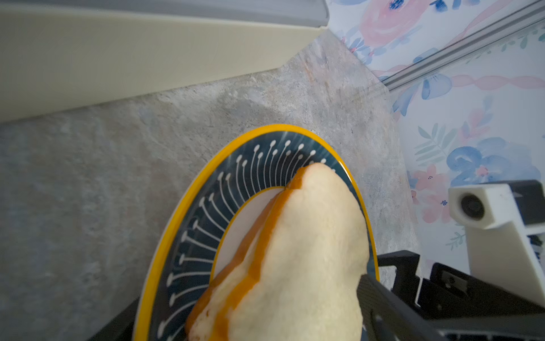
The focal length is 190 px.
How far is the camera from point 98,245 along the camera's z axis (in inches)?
3.34

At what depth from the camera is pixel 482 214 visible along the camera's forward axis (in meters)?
0.15

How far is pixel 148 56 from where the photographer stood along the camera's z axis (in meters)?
0.08

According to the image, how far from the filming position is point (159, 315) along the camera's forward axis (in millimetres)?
67

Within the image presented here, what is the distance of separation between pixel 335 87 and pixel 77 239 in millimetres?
316

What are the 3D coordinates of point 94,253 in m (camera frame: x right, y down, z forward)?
(-0.076, 0.033, 0.083)

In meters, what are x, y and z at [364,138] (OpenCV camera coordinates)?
(0.171, -0.058, 0.338)

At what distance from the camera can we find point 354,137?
308 mm

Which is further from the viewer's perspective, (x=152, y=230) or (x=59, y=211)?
(x=152, y=230)

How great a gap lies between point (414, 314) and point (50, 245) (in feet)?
0.46

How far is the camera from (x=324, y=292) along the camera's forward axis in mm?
105

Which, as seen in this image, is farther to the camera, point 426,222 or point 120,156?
point 426,222

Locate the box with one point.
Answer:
(118, 59)

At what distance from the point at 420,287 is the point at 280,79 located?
254mm

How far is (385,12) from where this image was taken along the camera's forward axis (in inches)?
13.82

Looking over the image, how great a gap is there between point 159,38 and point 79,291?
0.330 feet

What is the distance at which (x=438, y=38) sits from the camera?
443 millimetres

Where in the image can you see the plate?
(206, 207)

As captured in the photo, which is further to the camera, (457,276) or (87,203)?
(457,276)
